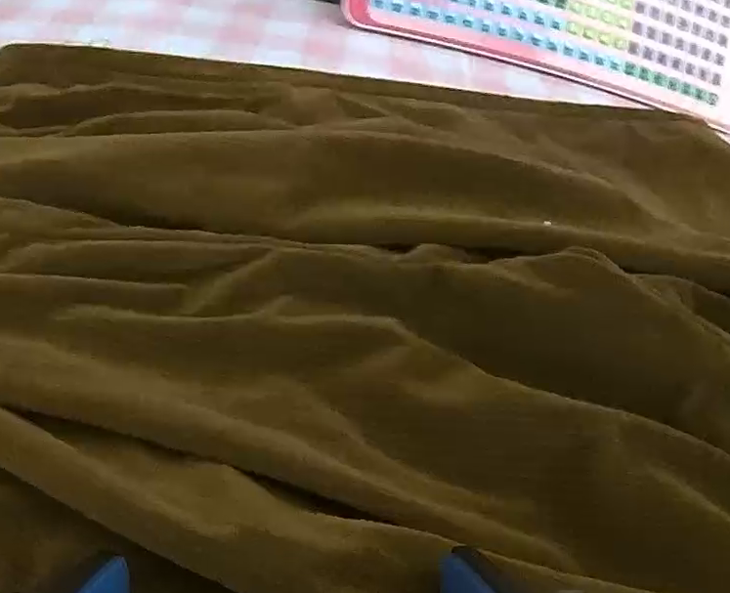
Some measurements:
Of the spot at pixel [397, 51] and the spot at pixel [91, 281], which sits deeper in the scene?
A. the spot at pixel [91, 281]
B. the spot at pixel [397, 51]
B

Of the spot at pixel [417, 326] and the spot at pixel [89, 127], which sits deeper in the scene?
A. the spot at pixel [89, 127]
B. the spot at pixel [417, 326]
A

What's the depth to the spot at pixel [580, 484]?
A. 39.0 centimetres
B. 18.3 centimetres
B

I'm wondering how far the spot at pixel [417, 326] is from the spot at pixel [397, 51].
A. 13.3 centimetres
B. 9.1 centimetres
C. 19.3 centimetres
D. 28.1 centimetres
D

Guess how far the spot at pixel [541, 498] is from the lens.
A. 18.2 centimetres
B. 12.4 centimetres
A

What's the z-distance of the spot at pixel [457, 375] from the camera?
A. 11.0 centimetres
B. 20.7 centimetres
B

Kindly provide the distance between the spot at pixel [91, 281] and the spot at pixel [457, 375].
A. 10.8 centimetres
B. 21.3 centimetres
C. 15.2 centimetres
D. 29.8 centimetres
A

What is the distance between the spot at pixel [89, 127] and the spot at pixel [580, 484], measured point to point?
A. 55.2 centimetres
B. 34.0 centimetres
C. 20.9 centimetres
C

